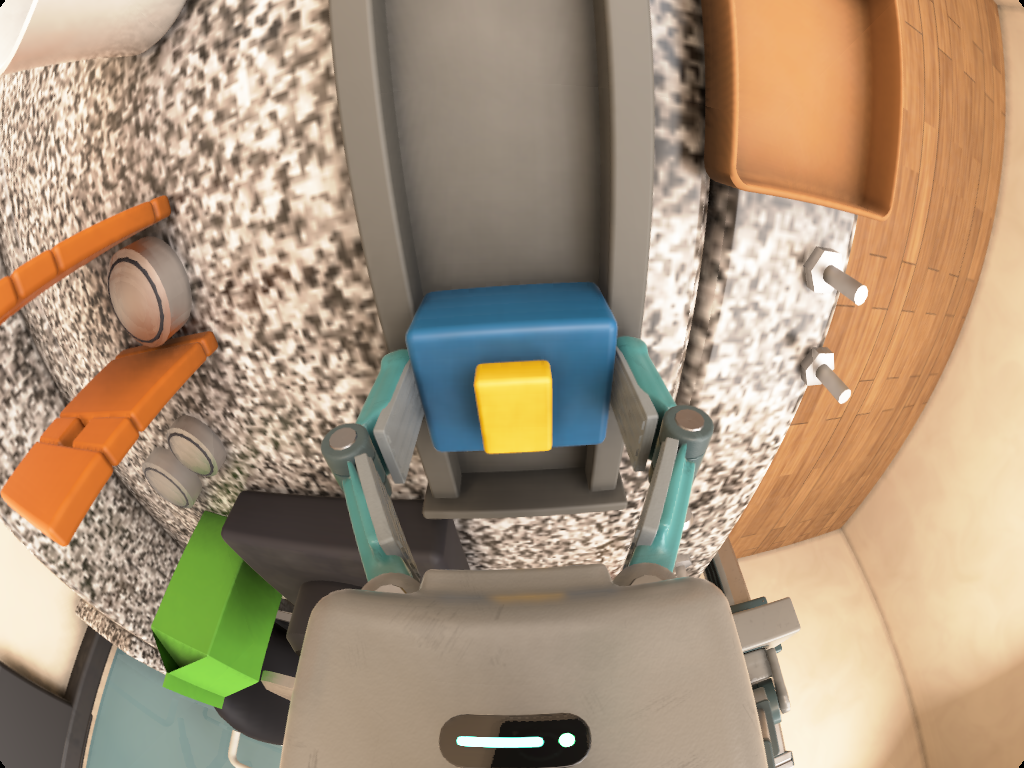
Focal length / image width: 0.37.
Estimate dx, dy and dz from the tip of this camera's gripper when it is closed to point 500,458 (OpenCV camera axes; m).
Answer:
(-0.007, 0.041, 0.070)

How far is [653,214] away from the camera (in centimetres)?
13.9

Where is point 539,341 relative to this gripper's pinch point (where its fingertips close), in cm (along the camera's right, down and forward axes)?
(0.8, -1.3, -1.7)

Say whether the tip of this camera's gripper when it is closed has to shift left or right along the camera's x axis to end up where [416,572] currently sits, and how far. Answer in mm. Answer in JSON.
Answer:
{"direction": "left", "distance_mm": 25}

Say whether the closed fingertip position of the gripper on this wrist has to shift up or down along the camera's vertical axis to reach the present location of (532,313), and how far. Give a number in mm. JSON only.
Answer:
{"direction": "up", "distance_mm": 23}

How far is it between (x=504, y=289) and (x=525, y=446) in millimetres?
59

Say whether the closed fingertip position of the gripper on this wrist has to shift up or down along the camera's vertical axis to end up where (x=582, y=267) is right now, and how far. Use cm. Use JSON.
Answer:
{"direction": "up", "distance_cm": 4.6}

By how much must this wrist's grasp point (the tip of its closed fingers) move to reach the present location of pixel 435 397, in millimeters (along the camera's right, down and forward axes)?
(-28, 5, -3)

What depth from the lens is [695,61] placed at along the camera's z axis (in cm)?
9.8

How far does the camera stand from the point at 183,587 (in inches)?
8.27

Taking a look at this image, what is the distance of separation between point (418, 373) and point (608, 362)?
64mm

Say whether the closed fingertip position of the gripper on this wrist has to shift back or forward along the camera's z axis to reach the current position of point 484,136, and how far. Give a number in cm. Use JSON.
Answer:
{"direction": "back", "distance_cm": 2.3}

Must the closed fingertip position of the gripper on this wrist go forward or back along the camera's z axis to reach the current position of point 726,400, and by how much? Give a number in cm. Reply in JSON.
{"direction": "forward", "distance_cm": 6.0}

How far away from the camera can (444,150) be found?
0.12 metres

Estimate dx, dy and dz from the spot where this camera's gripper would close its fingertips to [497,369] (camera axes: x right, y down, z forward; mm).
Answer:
(-6, -5, -17)

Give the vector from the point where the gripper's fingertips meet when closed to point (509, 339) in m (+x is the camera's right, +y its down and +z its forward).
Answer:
(-0.002, -0.014, -0.017)

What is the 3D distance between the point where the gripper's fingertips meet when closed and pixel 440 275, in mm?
53

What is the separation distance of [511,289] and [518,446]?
58 mm

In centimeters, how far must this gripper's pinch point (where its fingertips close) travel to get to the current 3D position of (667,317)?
8.4

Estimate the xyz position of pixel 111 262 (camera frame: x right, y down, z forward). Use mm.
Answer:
(-214, -65, 116)
